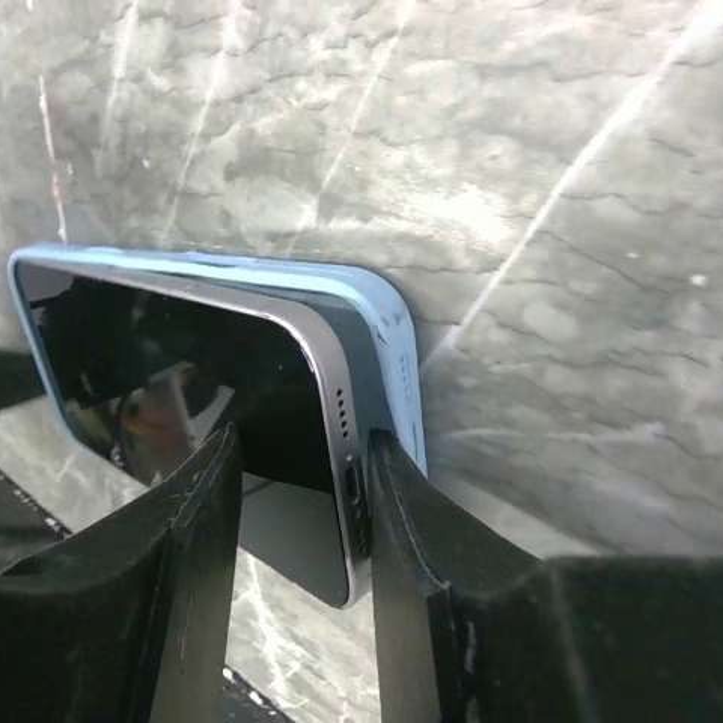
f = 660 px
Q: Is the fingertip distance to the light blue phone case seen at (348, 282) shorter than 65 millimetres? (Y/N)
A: Y.
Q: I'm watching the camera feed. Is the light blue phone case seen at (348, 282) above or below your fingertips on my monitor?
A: Above.
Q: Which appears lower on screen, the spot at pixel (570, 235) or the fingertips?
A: The fingertips.
